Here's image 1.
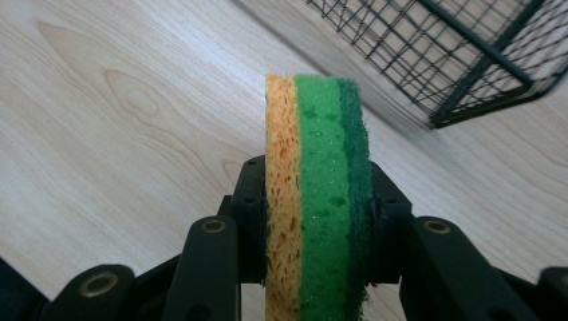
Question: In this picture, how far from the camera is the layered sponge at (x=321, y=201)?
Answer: In camera coordinates, the layered sponge at (x=321, y=201) has a depth of 7.4 centimeters.

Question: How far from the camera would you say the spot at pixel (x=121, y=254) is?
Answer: From the viewpoint of this photo, the spot at pixel (x=121, y=254) is 18.2 centimeters away.

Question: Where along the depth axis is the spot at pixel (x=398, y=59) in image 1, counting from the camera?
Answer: The distance from the camera to the spot at pixel (x=398, y=59) in image 1 comes out to 18.2 centimeters.

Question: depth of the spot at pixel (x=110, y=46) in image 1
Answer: The depth at the spot at pixel (x=110, y=46) in image 1 is 18.9 centimeters.

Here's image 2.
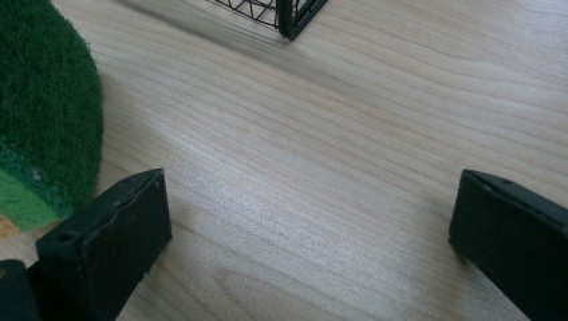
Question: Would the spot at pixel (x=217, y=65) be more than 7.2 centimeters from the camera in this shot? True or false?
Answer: True.

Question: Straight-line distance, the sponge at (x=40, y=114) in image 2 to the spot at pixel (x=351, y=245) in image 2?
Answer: The spot at pixel (x=351, y=245) in image 2 lies at a distance from the sponge at (x=40, y=114) in image 2 of about 9.8 centimeters.

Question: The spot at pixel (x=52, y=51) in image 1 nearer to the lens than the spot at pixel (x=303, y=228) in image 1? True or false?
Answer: False.

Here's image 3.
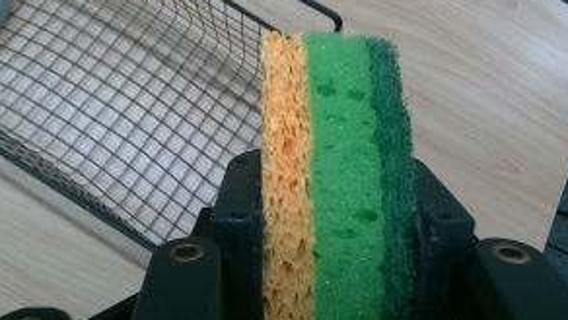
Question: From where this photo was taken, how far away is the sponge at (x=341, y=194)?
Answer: The sponge at (x=341, y=194) is at a depth of 7.6 centimeters.

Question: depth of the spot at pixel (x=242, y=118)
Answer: Relative to the camera, the spot at pixel (x=242, y=118) sits at a depth of 31.1 centimeters.

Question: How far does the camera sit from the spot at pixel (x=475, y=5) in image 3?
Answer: Measured from the camera, the spot at pixel (x=475, y=5) in image 3 is 36.9 centimeters away.

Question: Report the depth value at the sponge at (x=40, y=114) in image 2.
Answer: The depth at the sponge at (x=40, y=114) in image 2 is 7.8 centimeters.

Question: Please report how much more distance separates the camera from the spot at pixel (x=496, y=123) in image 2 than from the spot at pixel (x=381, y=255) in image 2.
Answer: The spot at pixel (x=496, y=123) in image 2 is more remote from the camera than the spot at pixel (x=381, y=255) in image 2 by 2.1 centimeters.

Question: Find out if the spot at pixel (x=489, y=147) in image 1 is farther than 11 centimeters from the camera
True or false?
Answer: True.

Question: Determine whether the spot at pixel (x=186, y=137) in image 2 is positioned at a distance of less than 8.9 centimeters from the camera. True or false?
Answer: False.

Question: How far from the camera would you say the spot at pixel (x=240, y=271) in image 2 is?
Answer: The spot at pixel (x=240, y=271) in image 2 appears at a camera distance of 9.1 centimeters.

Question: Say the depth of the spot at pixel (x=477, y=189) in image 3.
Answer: The depth of the spot at pixel (x=477, y=189) in image 3 is 31.8 centimeters.

